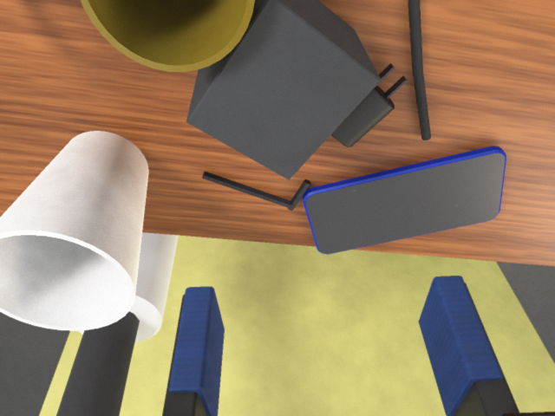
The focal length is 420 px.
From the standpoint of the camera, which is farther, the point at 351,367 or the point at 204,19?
the point at 351,367

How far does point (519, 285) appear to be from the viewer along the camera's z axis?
1.951 meters

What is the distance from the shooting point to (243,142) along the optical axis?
0.221m

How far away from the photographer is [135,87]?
275 mm

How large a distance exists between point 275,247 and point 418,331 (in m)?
0.306

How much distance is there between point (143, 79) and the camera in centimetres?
27.2

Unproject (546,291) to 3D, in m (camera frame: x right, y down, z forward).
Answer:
(1.273, 0.396, 1.992)

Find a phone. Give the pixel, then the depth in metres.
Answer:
(407, 201), 0.340 metres

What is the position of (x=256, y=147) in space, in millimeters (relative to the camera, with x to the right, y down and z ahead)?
(-11, -32, 224)

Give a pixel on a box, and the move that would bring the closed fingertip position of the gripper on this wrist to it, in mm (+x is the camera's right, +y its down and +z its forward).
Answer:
(284, 84), offset (-11, -89, 70)

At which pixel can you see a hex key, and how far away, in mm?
(259, 192), 333 mm

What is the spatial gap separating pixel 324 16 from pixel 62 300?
9.06 inches

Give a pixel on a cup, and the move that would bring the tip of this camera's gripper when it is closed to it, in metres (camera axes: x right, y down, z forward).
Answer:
(84, 213), offset (-0.116, -0.027, 0.092)

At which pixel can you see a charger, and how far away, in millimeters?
[368, 112], 271 millimeters

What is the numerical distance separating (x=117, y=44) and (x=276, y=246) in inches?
27.10

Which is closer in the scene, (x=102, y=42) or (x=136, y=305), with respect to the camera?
(x=102, y=42)

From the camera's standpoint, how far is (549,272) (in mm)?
1896

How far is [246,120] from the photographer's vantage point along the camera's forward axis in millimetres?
213

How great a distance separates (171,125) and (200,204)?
0.247 feet

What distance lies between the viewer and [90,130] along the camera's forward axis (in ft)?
0.966

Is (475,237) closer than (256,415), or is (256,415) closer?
(475,237)

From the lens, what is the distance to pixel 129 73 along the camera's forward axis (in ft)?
0.881
